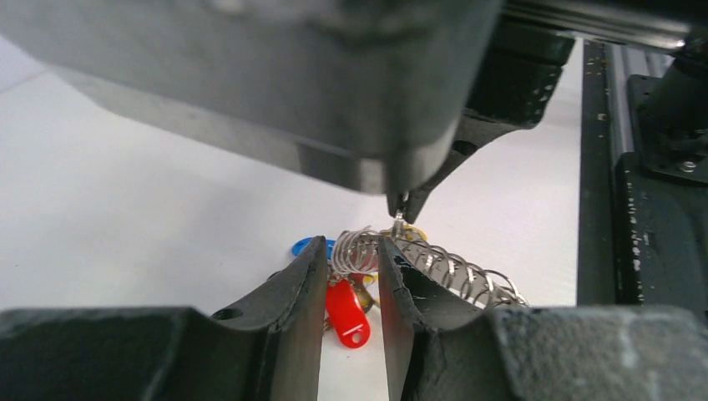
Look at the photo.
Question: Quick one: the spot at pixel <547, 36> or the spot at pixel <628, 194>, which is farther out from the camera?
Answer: the spot at pixel <628, 194>

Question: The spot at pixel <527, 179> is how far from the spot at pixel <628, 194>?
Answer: 3.4 inches

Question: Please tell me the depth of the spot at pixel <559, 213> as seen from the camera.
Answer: 12.5 inches

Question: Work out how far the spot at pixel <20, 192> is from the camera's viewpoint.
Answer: 13.5 inches

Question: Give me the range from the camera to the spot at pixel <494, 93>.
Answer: 2.8 inches

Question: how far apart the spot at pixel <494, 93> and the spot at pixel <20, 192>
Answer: 17.5 inches

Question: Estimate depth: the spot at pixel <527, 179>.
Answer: 13.6 inches

